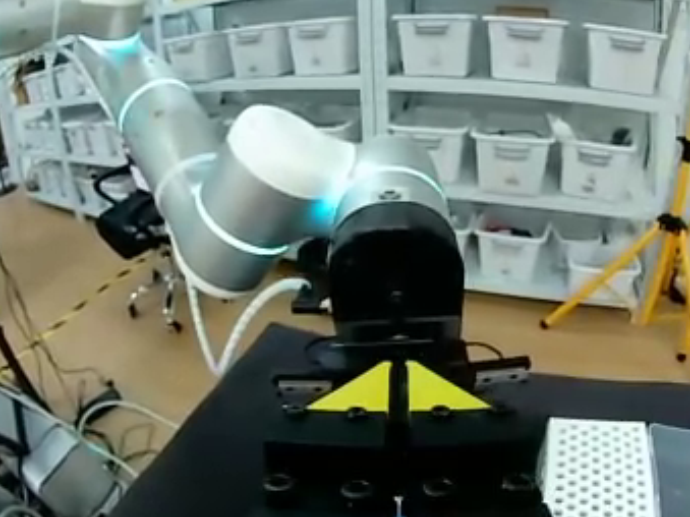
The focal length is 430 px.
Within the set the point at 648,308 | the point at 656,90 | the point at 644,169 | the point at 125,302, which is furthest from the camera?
the point at 125,302

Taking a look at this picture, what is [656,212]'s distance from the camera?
1.301m

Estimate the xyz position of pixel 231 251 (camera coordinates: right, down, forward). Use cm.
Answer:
(-9.6, -0.5, 35.4)

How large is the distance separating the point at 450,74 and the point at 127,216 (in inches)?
56.54

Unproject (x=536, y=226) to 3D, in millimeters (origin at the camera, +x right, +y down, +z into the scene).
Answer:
(846, -130, 1773)

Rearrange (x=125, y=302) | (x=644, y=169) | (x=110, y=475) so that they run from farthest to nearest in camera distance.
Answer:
(x=125, y=302), (x=644, y=169), (x=110, y=475)

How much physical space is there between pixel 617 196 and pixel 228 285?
1.499 metres

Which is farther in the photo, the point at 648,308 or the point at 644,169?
the point at 644,169

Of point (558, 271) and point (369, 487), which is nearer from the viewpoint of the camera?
point (369, 487)

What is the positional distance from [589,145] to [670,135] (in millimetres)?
578

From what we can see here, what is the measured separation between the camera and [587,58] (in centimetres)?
118.6

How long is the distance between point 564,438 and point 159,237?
1.577 m

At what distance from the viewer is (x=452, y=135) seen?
4.894 feet

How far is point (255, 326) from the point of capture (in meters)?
1.831

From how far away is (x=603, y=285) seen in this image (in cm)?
151.3

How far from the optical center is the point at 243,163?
31.6 cm

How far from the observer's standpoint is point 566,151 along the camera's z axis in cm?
134.2

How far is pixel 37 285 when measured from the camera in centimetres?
219.5

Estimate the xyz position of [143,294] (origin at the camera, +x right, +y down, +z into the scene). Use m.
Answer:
(-1.053, 0.205, 2.067)

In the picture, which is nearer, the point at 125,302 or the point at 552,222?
the point at 552,222

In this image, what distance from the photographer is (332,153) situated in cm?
35.5

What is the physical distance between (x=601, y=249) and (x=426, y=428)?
1.827m

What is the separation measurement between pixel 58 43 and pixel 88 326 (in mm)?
1820
